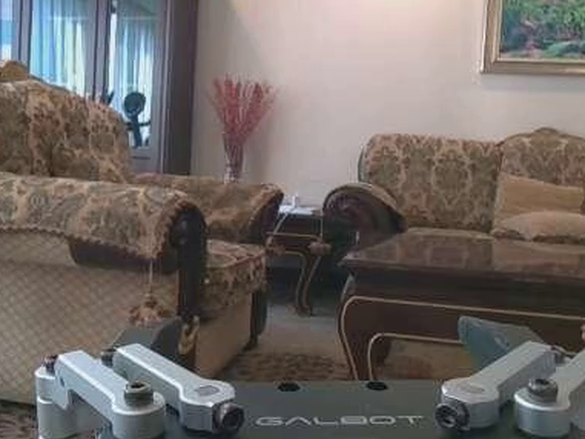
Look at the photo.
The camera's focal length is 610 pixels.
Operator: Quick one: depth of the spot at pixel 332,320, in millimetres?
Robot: Approximately 2789 mm.
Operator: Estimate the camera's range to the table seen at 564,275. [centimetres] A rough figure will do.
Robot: Maybe 152 cm.
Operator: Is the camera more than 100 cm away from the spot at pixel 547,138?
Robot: yes
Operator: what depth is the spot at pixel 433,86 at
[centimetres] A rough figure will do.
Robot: It's about 358 cm away.
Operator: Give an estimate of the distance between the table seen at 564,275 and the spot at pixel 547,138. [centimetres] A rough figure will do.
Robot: That's roughly 199 cm.
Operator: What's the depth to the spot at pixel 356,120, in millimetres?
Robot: Somewhere near 3678 mm.
